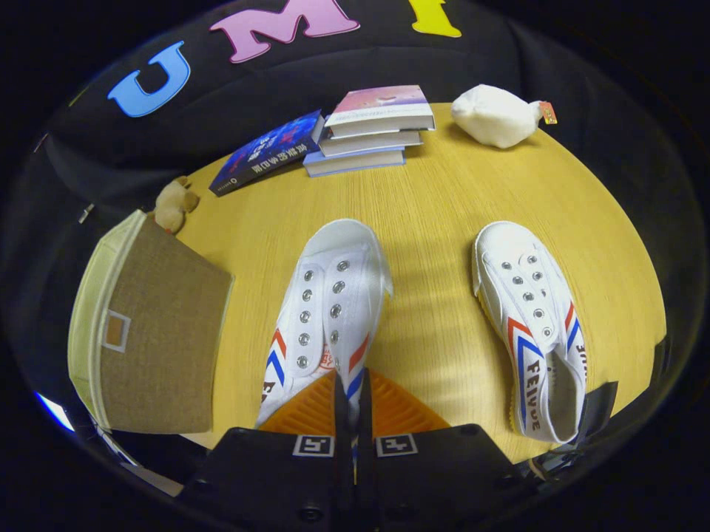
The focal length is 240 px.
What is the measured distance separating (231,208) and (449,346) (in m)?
0.452

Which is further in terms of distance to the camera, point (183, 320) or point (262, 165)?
point (262, 165)

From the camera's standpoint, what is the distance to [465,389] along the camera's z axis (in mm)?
171

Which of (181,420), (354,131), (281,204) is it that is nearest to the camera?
(181,420)

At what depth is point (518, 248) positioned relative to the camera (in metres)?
0.186

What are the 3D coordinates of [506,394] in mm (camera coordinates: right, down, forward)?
(135, 128, 154)

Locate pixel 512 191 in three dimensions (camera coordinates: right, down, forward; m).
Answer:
(0.217, -0.122, 0.270)

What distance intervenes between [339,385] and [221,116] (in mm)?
828

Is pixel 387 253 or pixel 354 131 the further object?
pixel 354 131

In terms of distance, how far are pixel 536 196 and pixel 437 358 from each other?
0.281 m

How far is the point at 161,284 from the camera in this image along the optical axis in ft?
0.650

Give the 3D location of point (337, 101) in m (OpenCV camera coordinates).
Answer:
(-0.050, -0.541, 0.540)

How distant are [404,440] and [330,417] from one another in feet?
0.127

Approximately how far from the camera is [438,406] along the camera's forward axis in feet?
0.556

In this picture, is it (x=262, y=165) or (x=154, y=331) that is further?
(x=262, y=165)

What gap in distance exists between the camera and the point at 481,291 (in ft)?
0.637

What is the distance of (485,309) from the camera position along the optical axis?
0.636 feet

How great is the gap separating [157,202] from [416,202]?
63.3cm

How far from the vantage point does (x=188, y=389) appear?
194mm

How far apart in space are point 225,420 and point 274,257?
10.27 inches

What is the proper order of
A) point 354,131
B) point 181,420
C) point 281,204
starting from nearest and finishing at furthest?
point 181,420, point 354,131, point 281,204

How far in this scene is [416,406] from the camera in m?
0.094

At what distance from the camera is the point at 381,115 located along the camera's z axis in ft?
0.935
